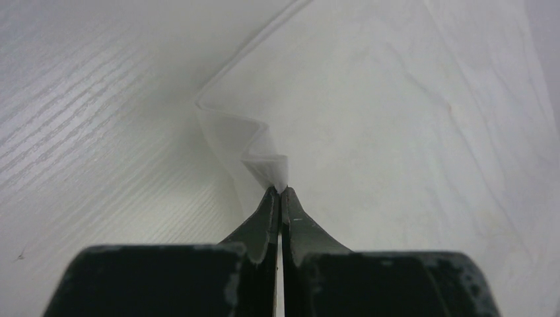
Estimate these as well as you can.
> Please tell me the depth of point (166, 14) as seen from the camera.
about 0.171m
> For this image, is point (41, 279) less than 0.11m away from the camera?
no
> Find how much deeper point (496, 80) is than point (364, 126) in this image.
about 0.073m
